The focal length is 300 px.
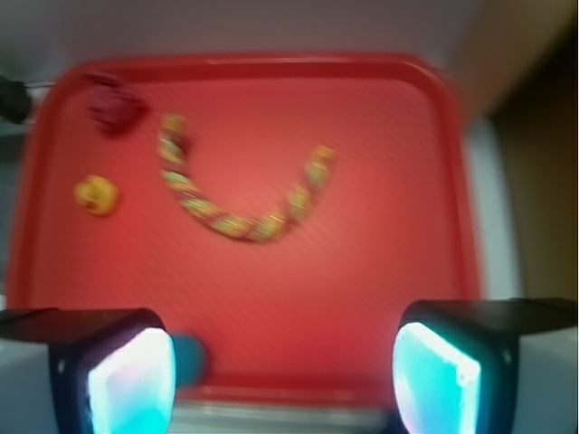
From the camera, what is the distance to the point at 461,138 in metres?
0.26

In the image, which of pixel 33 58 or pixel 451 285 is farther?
pixel 33 58

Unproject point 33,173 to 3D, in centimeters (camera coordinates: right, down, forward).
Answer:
(-24.4, -4.9, 28.3)

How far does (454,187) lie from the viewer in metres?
0.26

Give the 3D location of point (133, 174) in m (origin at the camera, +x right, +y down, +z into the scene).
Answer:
(-0.136, -0.045, 0.283)

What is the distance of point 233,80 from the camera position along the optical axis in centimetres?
29.7

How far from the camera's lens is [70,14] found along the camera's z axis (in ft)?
0.85

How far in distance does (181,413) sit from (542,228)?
340 mm

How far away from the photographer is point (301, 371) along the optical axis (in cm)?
24.1

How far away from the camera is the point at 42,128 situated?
294 mm

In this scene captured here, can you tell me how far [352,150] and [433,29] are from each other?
13.4cm

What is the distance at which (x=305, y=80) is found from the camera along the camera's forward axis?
11.42 inches

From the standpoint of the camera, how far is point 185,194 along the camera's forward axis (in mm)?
266

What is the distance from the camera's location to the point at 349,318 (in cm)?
24.7

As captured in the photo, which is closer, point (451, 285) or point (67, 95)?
point (451, 285)

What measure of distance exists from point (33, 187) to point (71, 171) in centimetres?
4.2

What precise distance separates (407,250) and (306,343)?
11.7 cm

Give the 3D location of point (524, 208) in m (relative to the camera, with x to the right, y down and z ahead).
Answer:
(0.220, -0.011, 0.248)

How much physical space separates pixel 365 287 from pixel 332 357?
6.4 cm

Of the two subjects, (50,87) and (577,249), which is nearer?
(577,249)

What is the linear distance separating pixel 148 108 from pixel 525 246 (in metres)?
0.38
